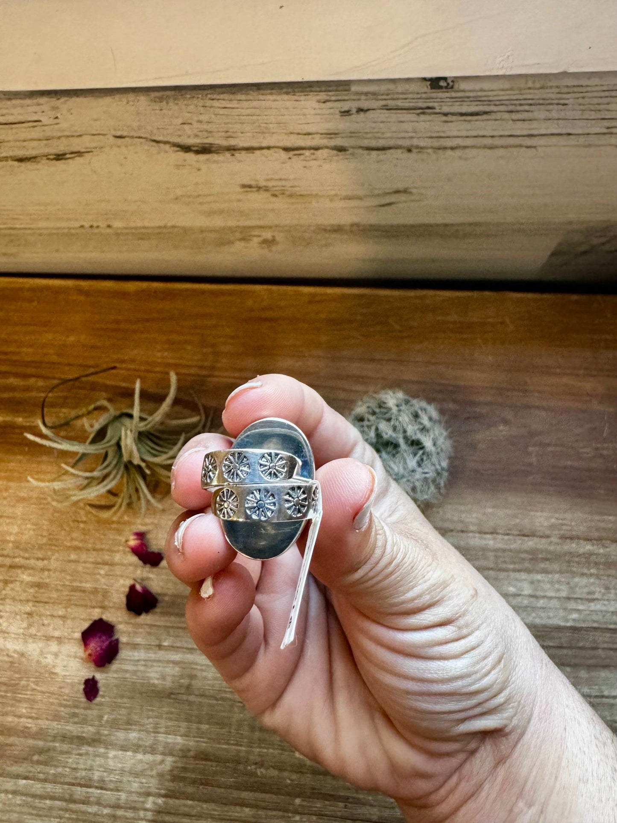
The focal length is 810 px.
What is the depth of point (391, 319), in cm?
30.3
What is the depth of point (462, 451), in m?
0.283
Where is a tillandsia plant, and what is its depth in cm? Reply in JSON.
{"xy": [119, 451], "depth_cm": 28.4}
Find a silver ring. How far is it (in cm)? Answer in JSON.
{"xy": [267, 496], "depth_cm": 17.0}
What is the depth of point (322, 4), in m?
0.218
